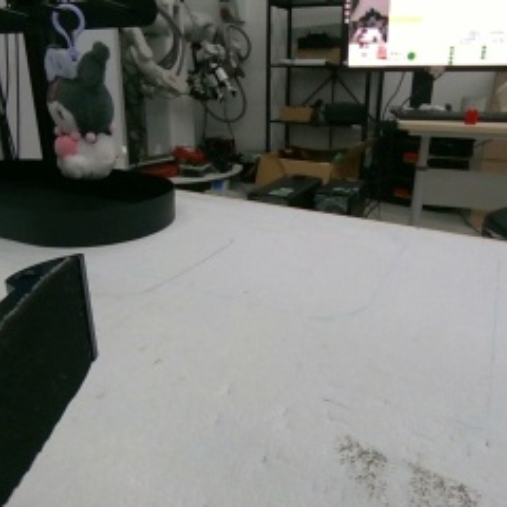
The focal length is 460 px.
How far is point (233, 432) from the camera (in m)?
0.183
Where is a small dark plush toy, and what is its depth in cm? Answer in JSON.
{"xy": [79, 100], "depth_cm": 41.7}
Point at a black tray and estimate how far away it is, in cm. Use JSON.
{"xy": [11, 214], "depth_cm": 37.1}
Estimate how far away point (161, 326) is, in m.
0.258
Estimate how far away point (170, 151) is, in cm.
316.1
